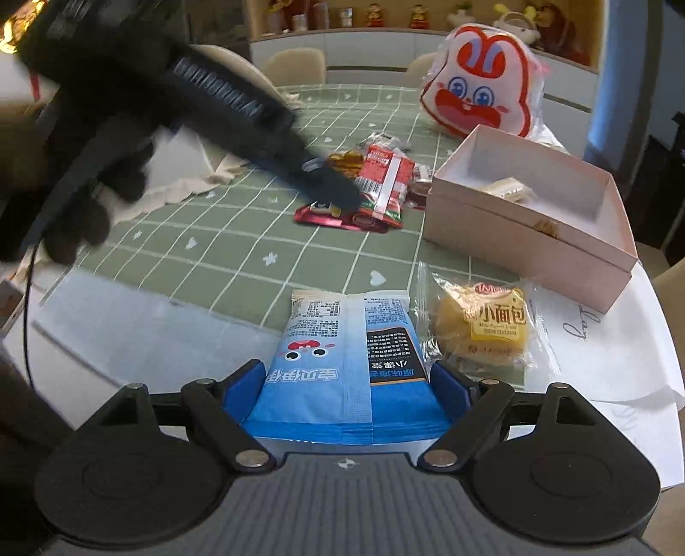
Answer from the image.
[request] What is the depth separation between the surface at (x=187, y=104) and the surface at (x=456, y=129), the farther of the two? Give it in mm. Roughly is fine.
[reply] 380 mm
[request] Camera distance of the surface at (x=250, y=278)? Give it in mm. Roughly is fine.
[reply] 282 mm
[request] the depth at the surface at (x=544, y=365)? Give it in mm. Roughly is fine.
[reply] 201 mm
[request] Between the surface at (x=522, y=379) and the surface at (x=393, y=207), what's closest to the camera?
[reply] the surface at (x=522, y=379)
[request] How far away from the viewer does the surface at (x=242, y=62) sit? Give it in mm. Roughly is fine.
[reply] 560 mm
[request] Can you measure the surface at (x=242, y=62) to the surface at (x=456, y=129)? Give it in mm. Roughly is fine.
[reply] 495 mm
